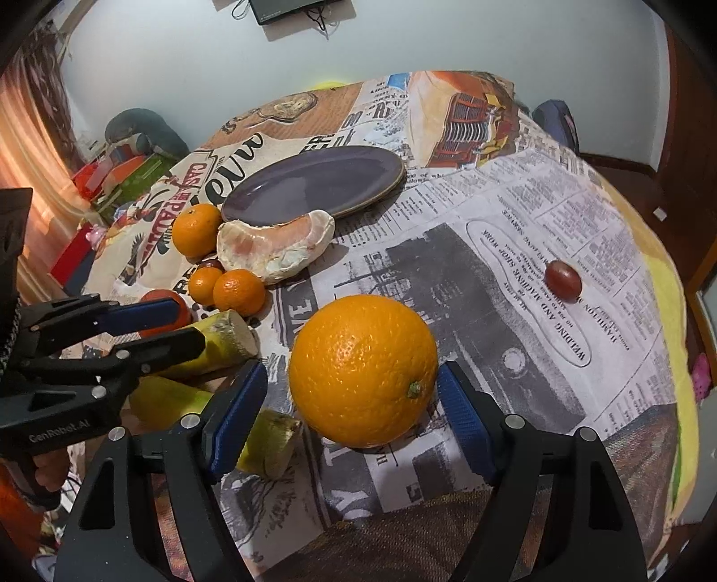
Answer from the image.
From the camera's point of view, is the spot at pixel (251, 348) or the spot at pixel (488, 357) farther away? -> the spot at pixel (251, 348)
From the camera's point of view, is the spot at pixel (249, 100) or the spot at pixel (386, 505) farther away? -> the spot at pixel (249, 100)
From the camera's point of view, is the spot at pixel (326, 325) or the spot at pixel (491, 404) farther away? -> the spot at pixel (326, 325)
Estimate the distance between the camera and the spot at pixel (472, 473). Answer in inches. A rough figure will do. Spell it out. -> four inches
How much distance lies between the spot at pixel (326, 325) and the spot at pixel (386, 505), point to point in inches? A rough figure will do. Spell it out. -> three inches
